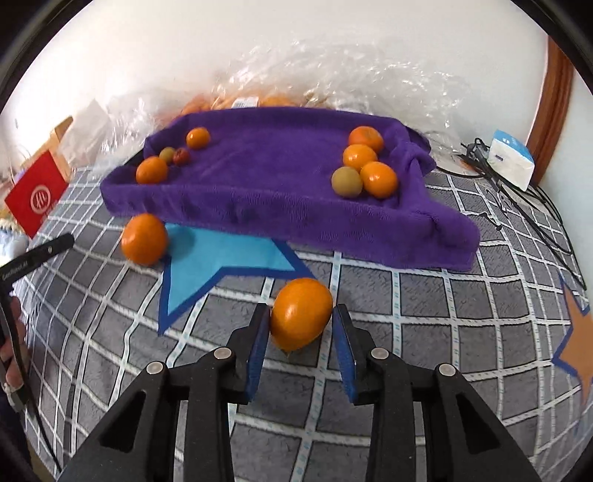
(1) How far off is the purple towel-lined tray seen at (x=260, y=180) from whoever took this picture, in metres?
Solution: 0.212 metres
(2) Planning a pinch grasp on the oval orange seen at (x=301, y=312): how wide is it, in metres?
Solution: 0.028 metres
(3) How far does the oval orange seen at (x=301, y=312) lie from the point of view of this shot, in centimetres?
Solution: 10.4 centimetres
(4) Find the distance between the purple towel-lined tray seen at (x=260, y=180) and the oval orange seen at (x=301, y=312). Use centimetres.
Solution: 15.1 centimetres
